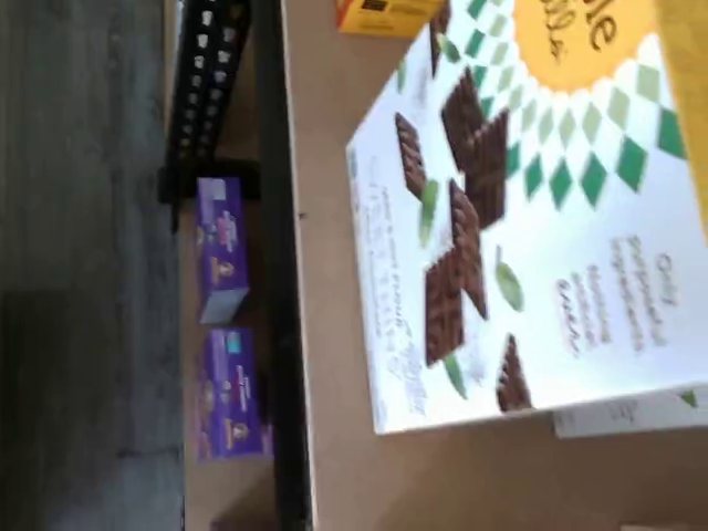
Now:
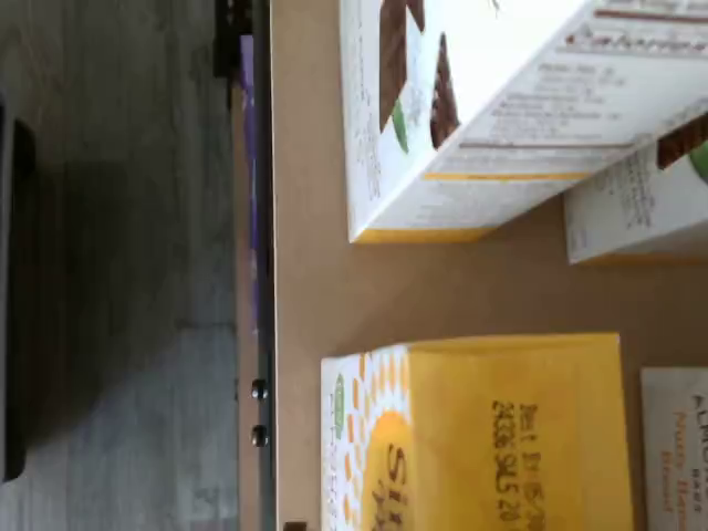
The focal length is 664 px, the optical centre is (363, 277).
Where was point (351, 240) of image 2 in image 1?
[378, 431]
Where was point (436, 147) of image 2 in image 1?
[504, 411]
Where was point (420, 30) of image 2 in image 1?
[483, 318]
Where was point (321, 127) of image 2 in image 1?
[346, 331]
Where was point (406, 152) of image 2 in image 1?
[464, 398]
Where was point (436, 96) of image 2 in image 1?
[504, 375]
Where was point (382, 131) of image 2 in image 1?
[429, 366]
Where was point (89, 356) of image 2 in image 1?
[25, 493]
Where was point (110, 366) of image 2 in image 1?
[47, 502]
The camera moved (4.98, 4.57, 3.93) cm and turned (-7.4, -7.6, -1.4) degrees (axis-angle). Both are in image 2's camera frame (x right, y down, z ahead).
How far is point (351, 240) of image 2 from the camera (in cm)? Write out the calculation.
Same point in image 1: (378, 431)
Lens distortion: small
Without the rotation = (378, 431) rotated by (7.4, 7.6, 1.4) degrees = (463, 345)
Disparity in x = 463 - 351 = 112 px
Pixels from centre = 463 - 363 = 100 px
Depth = (focal length * move right - pixels from centre * move ahead) / disparity = (664 * 4.98 - 100 * 3.93) / 112 = (3306.72 - 393) / 112 = 2913.72 / 112 = 26.0 cm
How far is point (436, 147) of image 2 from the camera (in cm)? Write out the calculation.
Same point in image 1: (504, 411)
Lens distortion: small
Without the rotation = (504, 411) rotated by (7.4, 7.6, 1.4) degrees = (593, 331)
Disparity in y = 331 - 147 = 184 px
Pixels from centre = 331 - 277 = 54 px
Depth = (focal length * move down - pixels from centre * move ahead) / disparity = (664 * 4.57 - 54 * 3.93) / 184 = (3034.48 - 212.22) / 184 = 2822.26 / 184 = 15.3 cm
